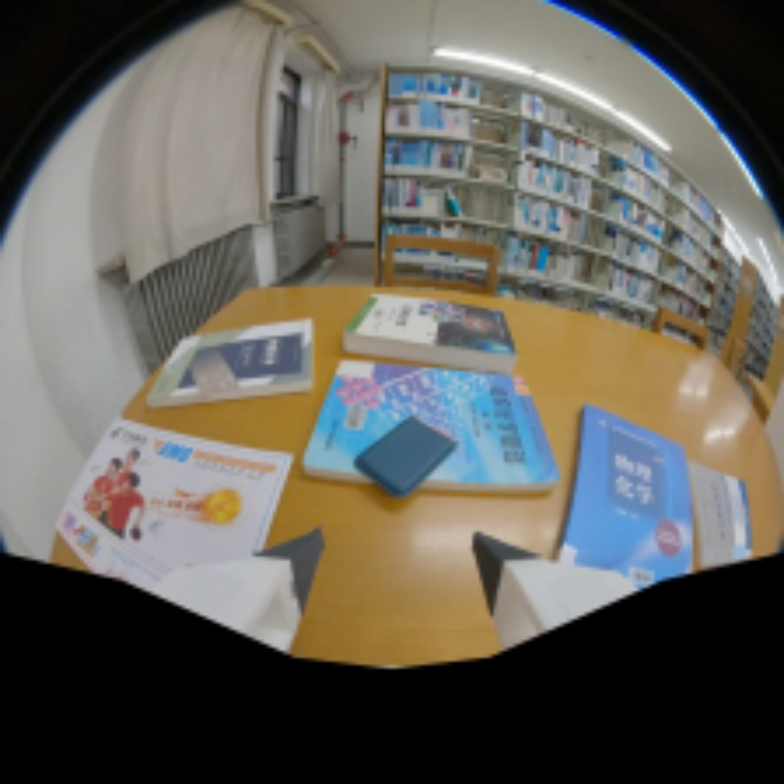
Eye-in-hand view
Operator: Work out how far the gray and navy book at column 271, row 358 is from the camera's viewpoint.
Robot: I'd say 42.0 cm.
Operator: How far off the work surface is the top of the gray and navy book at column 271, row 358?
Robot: Its top is 1.7 cm up.
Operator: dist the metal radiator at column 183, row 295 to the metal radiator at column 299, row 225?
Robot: ~191.3 cm
